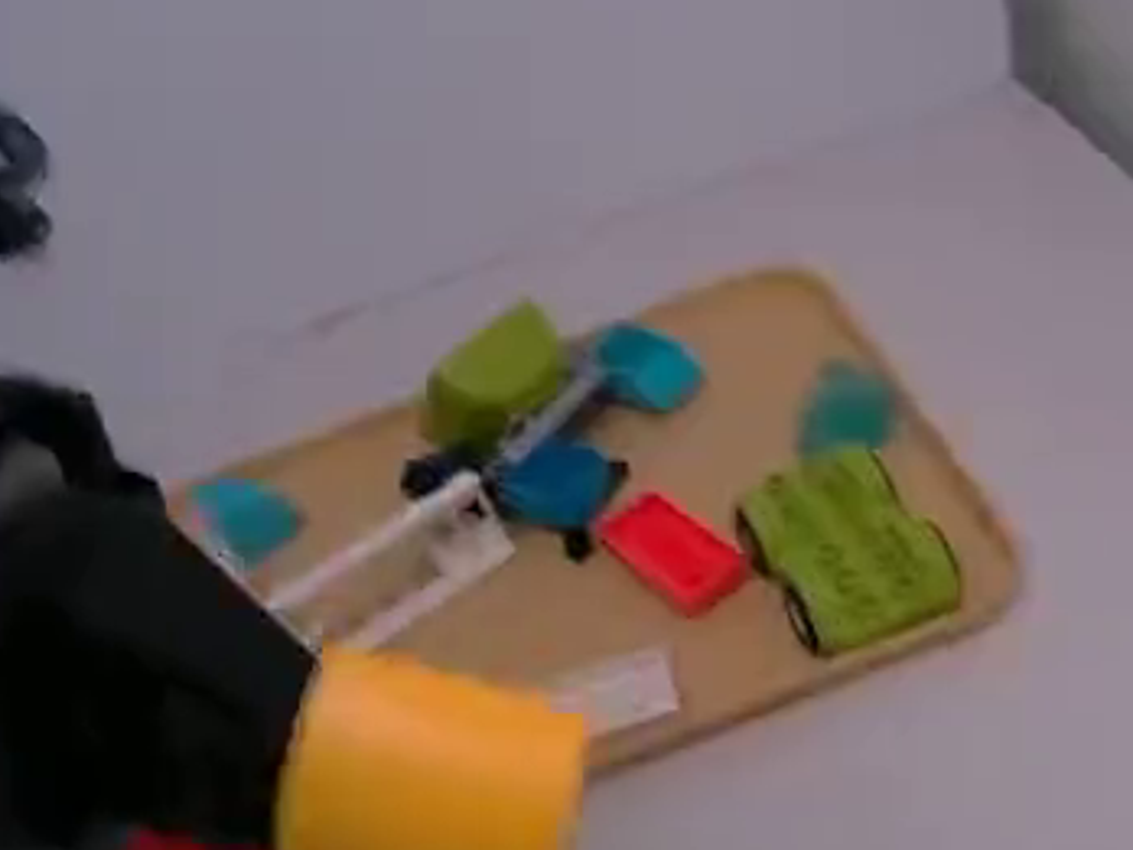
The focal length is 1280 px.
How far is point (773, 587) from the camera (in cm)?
50.4
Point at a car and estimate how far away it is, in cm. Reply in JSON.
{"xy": [864, 571], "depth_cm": 47.0}
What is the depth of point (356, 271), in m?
0.745
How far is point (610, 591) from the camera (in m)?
0.524
